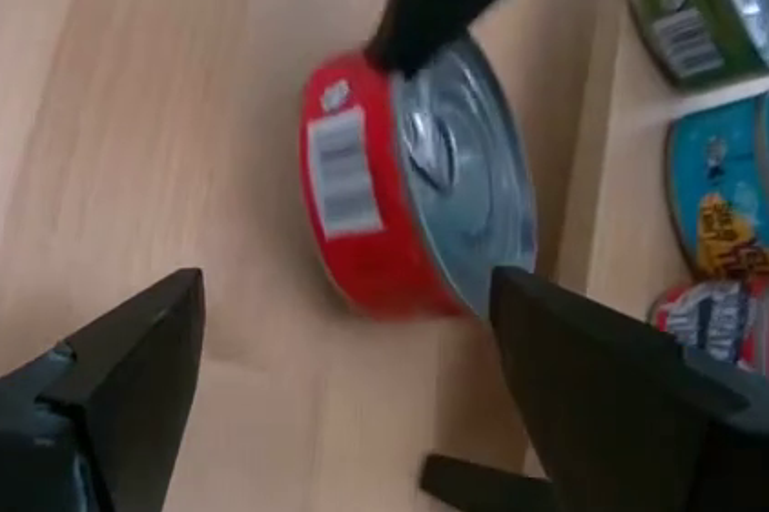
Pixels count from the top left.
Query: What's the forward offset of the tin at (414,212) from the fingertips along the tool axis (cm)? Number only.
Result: 3.3
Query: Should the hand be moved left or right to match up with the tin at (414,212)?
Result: right
